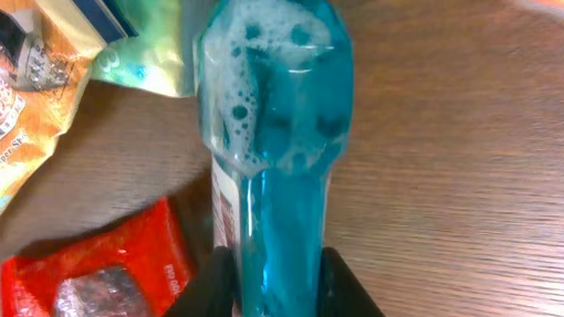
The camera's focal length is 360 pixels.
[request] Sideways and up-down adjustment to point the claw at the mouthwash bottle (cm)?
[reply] That's 0.1 centimeters to the right and 5.4 centimeters up.
